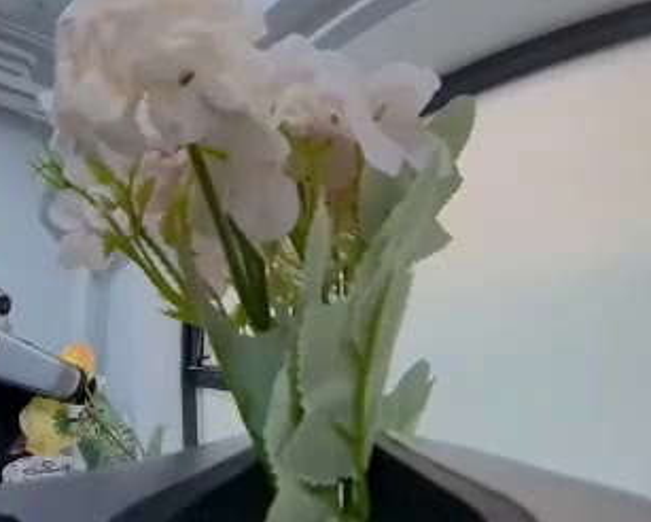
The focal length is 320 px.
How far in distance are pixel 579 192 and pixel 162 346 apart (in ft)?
5.60

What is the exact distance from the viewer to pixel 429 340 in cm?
80.6

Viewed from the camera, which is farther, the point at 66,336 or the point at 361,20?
the point at 66,336

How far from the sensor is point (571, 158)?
2.081ft

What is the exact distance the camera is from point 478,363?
710 mm

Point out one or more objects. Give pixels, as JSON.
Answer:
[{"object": "green stems", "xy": [325, 486]}]

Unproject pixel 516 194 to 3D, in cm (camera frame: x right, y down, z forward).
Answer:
(46.4, -16.7, 71.5)

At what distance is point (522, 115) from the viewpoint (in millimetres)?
722

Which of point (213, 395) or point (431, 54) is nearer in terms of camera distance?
point (431, 54)

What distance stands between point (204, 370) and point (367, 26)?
1.45 m

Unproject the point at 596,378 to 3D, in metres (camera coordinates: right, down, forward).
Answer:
(0.570, 0.237, 0.529)

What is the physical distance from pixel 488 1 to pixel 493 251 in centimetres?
57.7

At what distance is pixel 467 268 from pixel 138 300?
4.620 feet

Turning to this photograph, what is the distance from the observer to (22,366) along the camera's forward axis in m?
0.15

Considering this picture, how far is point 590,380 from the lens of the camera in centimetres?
53.7

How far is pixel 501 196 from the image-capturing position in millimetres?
740

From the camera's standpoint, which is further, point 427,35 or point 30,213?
point 30,213

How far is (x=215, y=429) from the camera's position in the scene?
1.32m
